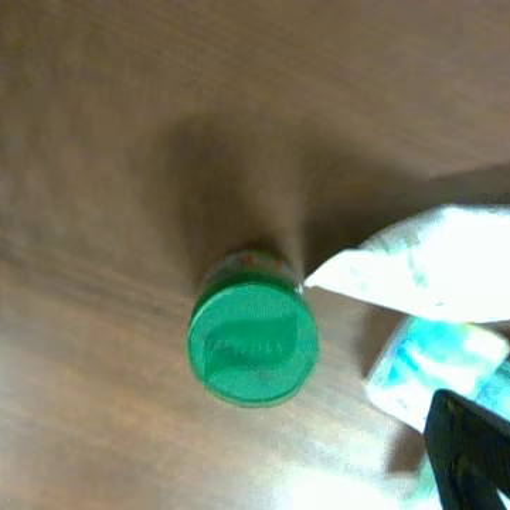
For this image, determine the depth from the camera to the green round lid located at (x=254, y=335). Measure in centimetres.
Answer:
Roughly 23 cm
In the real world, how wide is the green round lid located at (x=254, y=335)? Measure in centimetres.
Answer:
Roughly 6 cm
